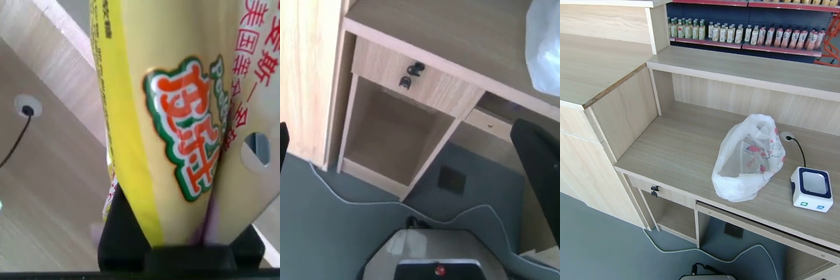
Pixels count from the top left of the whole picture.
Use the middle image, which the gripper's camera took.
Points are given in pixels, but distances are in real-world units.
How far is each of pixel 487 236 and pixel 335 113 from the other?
0.699 meters

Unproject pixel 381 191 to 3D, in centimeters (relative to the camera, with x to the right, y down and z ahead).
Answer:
(-14.5, 18.7, 103.2)

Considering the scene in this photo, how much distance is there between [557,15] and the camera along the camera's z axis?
559 mm

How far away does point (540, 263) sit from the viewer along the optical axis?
1079 millimetres

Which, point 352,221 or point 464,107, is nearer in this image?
point 464,107

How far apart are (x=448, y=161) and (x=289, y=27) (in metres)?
0.793

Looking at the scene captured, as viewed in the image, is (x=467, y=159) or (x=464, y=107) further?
(x=467, y=159)

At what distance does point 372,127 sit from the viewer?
3.378ft

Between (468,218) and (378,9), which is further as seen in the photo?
(468,218)

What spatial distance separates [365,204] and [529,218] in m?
0.588

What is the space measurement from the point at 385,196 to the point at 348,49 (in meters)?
0.584

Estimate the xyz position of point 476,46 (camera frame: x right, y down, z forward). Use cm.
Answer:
(10.6, -18.3, 59.0)

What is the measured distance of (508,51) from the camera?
615 millimetres

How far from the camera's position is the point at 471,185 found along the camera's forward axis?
1153mm

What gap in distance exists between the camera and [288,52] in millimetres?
603

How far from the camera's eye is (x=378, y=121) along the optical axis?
1052mm

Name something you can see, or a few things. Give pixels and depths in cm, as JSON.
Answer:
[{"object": "little cubby", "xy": [394, 142], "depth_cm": 102.6}]

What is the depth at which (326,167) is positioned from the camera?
0.958 m
